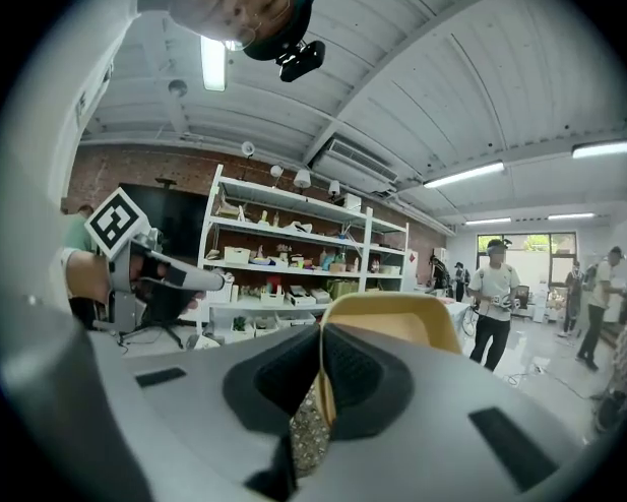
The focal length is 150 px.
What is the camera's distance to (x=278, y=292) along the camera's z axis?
1568mm

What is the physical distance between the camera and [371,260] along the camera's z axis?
2.881 meters

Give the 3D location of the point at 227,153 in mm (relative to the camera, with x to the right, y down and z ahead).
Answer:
(-1316, -1451, 1923)

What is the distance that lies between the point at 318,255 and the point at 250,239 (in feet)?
3.540

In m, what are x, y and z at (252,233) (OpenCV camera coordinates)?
(-0.851, -0.246, 2.062)

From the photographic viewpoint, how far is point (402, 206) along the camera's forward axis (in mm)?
3065

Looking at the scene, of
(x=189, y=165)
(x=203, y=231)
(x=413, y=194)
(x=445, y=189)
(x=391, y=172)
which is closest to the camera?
(x=203, y=231)

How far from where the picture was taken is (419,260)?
150.93 inches

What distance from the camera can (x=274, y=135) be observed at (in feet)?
6.507

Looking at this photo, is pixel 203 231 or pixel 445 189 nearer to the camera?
pixel 203 231

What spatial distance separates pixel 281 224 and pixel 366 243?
1271mm

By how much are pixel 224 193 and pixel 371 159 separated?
206.9cm

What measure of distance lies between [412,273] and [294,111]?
3351 mm

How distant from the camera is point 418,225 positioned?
381.5cm

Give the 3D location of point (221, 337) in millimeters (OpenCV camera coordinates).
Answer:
(-1010, 942, 1413)

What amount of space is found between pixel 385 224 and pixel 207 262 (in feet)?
8.123

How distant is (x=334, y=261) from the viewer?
2074 mm

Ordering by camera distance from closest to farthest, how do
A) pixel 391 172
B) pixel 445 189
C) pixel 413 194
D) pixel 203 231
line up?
pixel 203 231, pixel 391 172, pixel 445 189, pixel 413 194

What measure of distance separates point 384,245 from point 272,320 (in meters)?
2.060

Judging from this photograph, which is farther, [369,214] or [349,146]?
[369,214]

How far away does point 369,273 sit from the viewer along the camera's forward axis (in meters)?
2.203

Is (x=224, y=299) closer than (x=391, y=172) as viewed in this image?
Yes

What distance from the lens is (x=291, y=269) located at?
5.565ft
